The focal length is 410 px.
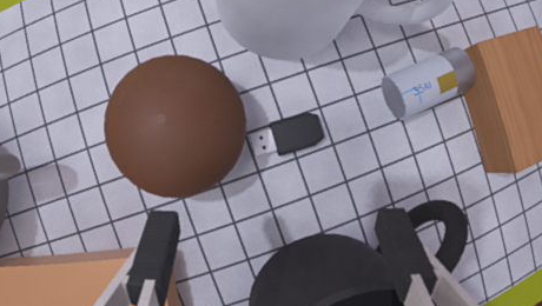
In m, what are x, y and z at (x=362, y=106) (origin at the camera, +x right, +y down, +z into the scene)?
(0.052, -0.026, 0.225)

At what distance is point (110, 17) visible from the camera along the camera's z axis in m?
0.216

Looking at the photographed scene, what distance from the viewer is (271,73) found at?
0.222 metres

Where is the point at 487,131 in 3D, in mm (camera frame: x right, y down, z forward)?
(127, -11, 215)

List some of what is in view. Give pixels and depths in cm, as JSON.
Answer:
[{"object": "ball", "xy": [174, 126], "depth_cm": 15.2}, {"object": "battery", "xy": [428, 82], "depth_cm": 20.1}, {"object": "block", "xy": [51, 299], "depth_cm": 18.3}, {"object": "plug", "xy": [289, 134], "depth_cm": 21.3}]

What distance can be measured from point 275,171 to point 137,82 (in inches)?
3.68

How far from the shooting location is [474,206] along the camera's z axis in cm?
22.9

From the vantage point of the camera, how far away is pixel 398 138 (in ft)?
0.742

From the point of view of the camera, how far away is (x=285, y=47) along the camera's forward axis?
197mm

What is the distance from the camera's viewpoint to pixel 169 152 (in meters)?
0.154

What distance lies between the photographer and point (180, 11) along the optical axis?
0.720ft

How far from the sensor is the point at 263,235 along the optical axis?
0.220 meters
